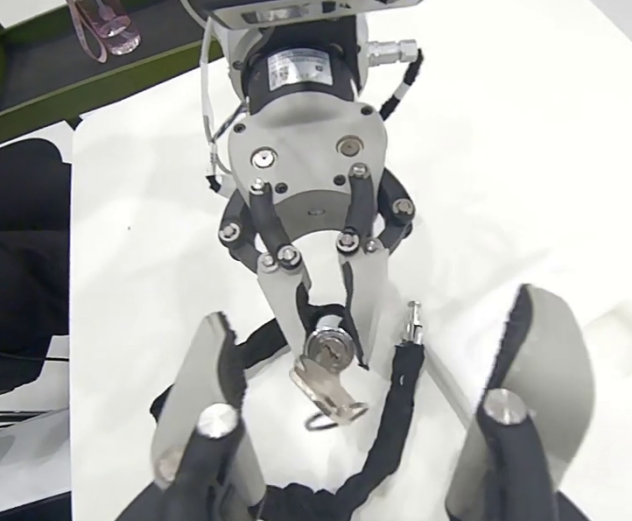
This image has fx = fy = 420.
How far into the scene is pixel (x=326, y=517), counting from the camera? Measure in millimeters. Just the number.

247

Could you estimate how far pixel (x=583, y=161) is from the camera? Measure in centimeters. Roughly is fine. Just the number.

34

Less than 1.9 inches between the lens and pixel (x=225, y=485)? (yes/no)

No

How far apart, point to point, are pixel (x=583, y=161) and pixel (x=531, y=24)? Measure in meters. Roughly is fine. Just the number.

0.19

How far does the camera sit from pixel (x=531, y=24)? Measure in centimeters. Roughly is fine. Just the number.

43

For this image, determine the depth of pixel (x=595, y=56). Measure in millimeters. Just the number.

391

